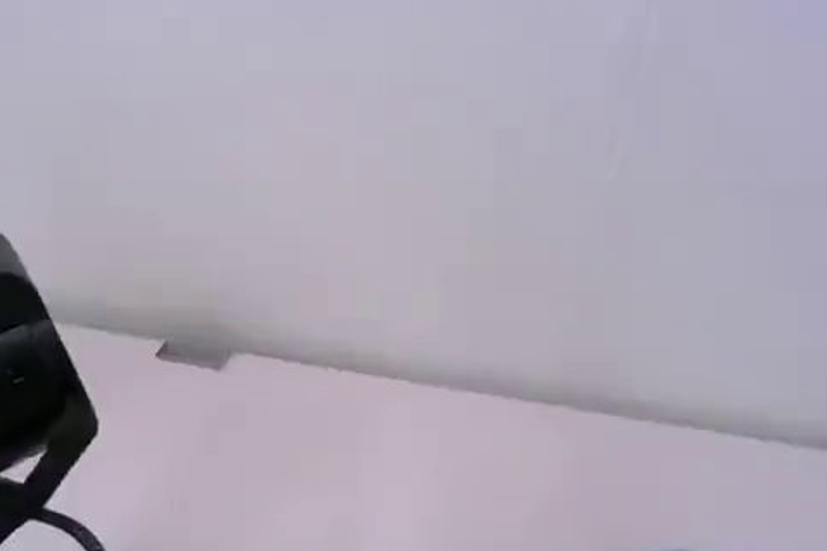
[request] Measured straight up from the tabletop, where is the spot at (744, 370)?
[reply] 4.9 centimetres
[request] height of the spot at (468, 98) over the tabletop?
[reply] 23.7 centimetres
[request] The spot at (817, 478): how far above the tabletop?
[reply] 0.0 centimetres
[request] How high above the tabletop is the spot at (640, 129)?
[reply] 22.9 centimetres
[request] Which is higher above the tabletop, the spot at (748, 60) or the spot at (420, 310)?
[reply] the spot at (748, 60)
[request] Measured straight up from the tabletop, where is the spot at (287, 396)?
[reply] 0.0 centimetres
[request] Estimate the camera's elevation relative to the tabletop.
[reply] 34.0 centimetres
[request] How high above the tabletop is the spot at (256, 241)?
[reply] 10.2 centimetres
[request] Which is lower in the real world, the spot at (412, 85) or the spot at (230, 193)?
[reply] the spot at (230, 193)
